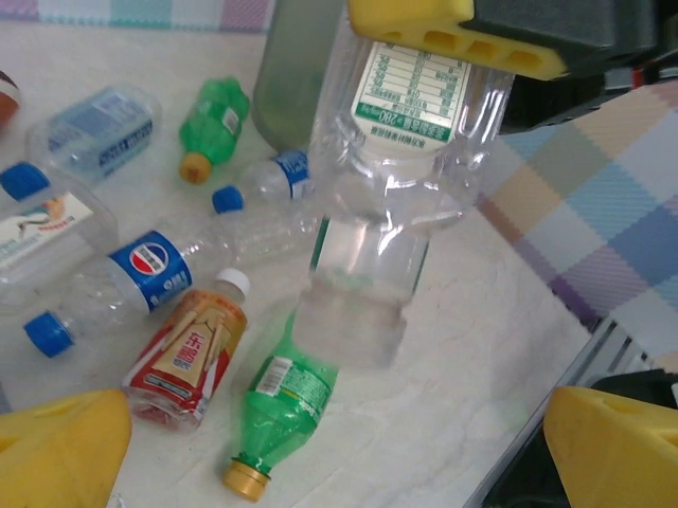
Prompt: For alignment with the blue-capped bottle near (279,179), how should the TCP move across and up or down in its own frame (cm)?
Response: It's 5.7 centimetres left and 4.8 centimetres down in the gripper's frame.

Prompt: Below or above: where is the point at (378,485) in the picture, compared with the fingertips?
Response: In the picture, the point at (378,485) is below the fingertips.

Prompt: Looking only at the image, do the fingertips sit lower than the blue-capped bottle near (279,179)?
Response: Yes.

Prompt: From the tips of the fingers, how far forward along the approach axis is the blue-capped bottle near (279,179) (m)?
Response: 0.362 metres or so.

